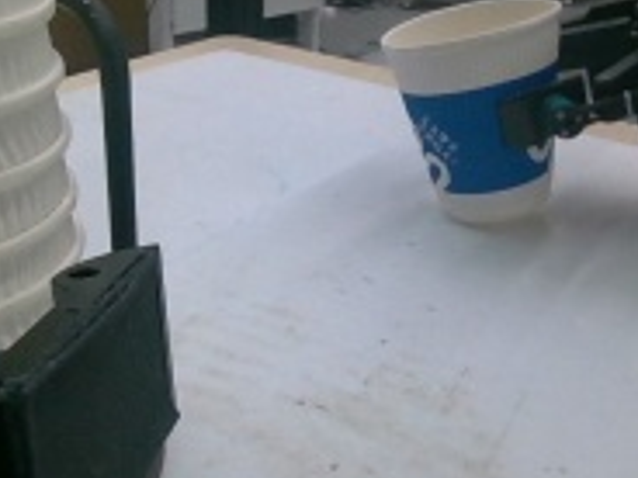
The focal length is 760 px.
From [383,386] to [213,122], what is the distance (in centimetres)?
27.3

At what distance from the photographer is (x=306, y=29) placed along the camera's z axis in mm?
2891

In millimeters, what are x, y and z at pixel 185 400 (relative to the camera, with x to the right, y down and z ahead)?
(-43, 53, 250)

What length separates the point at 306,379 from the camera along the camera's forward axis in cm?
26.2

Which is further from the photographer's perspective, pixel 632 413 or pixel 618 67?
pixel 618 67

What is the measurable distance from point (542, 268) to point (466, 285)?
0.144 ft

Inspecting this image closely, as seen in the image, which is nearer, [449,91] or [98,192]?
[449,91]

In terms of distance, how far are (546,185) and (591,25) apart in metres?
0.089

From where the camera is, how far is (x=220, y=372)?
264 millimetres

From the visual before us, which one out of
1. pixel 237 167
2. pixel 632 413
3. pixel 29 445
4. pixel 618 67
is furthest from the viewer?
pixel 237 167

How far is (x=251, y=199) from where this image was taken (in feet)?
1.278

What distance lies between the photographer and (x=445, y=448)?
234mm

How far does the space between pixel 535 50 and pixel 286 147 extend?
6.88 inches

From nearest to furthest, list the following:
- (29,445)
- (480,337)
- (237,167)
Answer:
(29,445) → (480,337) → (237,167)

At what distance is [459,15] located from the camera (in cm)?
39.0

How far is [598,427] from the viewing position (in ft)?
0.800

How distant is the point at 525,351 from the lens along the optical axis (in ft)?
0.923

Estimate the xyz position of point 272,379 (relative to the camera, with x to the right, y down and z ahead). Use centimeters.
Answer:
(-1.6, 4.9, 26.1)

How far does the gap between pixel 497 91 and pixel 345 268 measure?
0.104m

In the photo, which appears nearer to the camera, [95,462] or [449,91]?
[95,462]

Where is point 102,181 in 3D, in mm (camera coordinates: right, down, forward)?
(-110, -29, 399)

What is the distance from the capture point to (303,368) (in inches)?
10.52

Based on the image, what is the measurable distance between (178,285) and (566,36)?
0.770 feet
